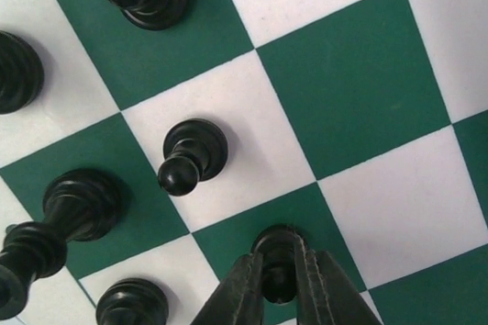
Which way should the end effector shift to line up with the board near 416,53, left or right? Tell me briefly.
Right.
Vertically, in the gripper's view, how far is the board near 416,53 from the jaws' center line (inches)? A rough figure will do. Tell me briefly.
2 inches up in the wrist view.
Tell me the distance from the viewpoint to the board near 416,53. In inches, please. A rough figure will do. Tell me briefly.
Maybe 4 inches.
